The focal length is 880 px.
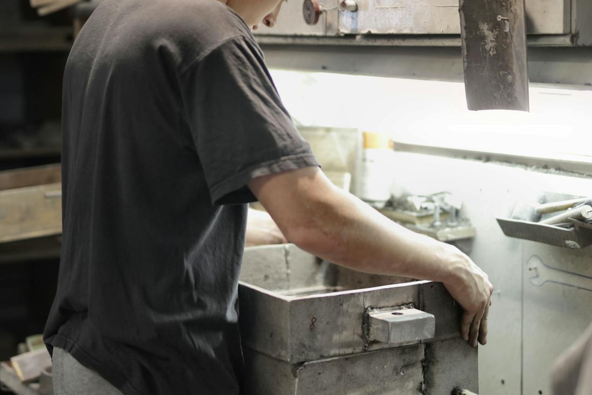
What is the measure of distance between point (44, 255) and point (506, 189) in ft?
7.29

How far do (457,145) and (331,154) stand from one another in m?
0.36

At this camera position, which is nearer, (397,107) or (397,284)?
(397,284)

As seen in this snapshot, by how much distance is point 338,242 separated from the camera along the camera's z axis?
1.20 metres

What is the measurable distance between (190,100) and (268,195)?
0.54 ft

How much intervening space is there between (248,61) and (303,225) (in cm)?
23

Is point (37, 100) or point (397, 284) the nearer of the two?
point (397, 284)

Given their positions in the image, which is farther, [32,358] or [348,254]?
[32,358]

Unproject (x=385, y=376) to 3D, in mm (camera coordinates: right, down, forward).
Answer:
(137, 275, 1370)

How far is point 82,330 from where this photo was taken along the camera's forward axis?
130cm

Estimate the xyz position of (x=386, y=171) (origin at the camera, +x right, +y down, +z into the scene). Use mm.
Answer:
(227, -66, 2220)

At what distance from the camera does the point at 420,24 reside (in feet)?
5.36

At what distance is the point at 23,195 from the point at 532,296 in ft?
4.74

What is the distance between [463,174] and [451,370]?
0.73 m

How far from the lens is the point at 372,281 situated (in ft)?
5.78

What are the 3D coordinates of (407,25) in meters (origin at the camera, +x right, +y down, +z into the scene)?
(0.21, -0.33, 1.67)

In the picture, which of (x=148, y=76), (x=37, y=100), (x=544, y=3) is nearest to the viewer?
(x=148, y=76)

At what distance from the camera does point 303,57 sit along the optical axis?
2093 millimetres

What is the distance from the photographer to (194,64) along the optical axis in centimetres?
115

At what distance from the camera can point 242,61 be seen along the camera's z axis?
1145 millimetres

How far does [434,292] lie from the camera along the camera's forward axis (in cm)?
139

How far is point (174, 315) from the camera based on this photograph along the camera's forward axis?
4.08 feet

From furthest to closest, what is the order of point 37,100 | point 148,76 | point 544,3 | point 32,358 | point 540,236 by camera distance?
point 37,100, point 32,358, point 540,236, point 544,3, point 148,76
